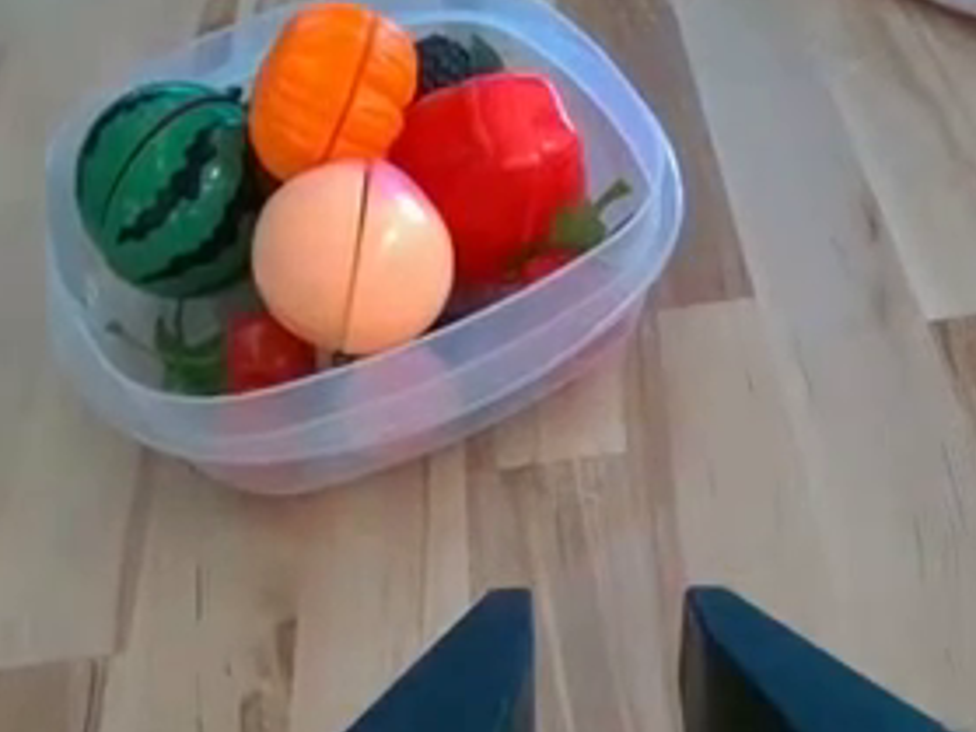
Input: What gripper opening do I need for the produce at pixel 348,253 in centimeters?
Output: 4.7 cm
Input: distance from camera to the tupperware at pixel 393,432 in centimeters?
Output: 26.5 cm
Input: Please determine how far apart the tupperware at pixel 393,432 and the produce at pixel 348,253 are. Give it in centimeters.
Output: 4.3 cm
